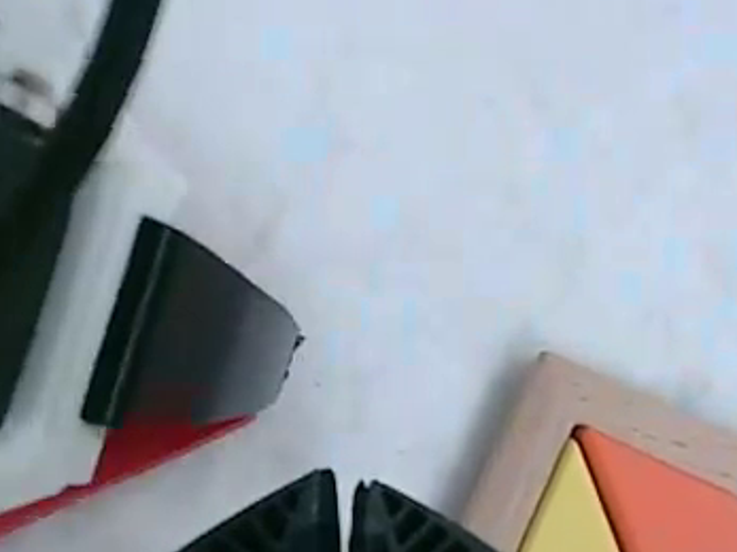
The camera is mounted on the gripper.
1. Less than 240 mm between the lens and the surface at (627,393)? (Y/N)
Y
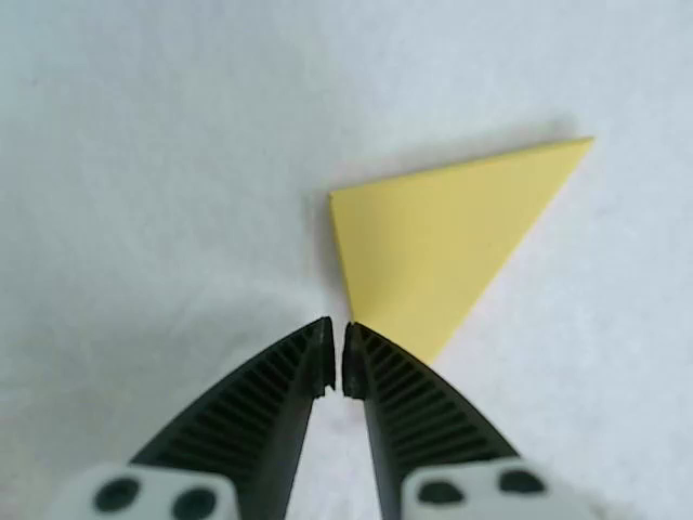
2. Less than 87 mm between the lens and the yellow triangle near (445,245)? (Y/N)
N
